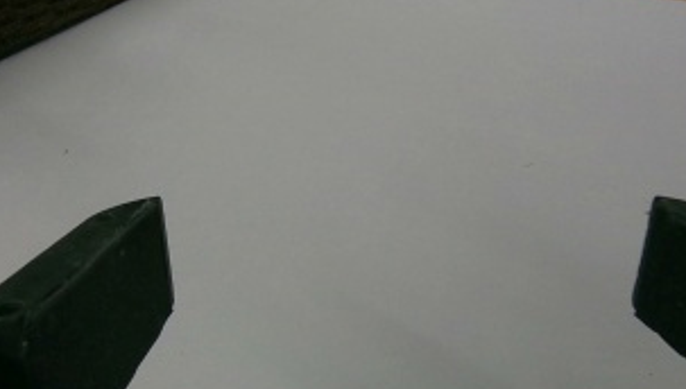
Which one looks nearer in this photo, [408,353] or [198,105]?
[408,353]

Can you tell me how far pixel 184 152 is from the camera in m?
0.288

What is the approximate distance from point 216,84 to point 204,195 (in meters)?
0.108

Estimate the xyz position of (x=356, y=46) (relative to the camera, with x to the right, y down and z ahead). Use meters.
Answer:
(0.010, -0.107, 0.352)

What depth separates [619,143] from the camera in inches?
9.80

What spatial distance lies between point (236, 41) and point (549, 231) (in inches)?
10.74

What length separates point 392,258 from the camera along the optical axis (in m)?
0.216

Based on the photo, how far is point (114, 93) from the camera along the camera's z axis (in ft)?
1.127

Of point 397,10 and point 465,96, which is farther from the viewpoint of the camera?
point 397,10

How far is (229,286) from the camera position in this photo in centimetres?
21.7

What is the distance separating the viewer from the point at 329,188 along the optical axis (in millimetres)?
252

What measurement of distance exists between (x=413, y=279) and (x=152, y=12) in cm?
36.0

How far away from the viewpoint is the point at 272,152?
10.95 inches

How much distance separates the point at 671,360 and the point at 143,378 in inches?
7.59

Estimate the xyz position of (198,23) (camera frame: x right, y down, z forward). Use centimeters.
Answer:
(-12.0, -14.2, 40.7)

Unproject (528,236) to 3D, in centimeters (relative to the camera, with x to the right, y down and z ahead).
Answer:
(8.2, 1.8, 21.5)

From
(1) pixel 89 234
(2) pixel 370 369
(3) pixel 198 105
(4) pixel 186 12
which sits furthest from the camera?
(4) pixel 186 12

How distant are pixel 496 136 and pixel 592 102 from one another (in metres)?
0.063

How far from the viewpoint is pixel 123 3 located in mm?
456

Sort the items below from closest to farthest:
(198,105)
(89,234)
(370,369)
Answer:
(89,234) < (370,369) < (198,105)

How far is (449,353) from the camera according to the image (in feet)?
0.598

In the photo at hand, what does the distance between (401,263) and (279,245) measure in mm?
57
